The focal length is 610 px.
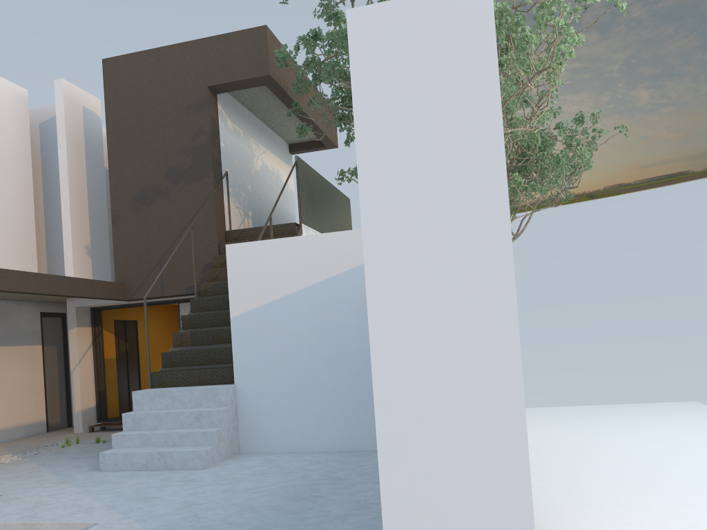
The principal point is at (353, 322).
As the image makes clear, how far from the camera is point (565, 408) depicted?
13697 millimetres

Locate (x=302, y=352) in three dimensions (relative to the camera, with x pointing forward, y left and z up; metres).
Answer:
(6.34, 0.54, -0.32)

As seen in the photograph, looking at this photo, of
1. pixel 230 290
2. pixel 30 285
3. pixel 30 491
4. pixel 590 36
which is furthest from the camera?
pixel 590 36

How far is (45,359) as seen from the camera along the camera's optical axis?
34.0ft

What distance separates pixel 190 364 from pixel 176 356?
208mm

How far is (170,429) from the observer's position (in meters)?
6.30

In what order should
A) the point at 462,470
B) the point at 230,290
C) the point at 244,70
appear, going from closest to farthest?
the point at 462,470, the point at 230,290, the point at 244,70

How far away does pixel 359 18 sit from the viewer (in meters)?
2.06

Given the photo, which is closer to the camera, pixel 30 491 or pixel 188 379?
pixel 30 491

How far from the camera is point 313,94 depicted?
10.8 m

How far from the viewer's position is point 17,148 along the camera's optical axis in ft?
32.9

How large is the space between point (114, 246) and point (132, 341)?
2534 millimetres

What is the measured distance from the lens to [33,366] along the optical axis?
32.8ft

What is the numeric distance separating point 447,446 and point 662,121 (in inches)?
705

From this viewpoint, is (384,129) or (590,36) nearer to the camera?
(384,129)

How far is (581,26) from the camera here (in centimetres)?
1803

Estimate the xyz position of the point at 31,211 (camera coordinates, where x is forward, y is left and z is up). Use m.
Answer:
(10.21, 5.39, 1.86)

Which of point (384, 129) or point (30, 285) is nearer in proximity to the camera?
point (384, 129)

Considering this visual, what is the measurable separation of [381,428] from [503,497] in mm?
442

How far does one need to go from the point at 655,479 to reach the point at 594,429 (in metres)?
3.73

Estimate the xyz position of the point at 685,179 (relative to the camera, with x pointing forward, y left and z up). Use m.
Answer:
(16.42, -8.94, 3.87)

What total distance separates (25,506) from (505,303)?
445 cm

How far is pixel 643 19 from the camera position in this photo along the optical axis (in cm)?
1702
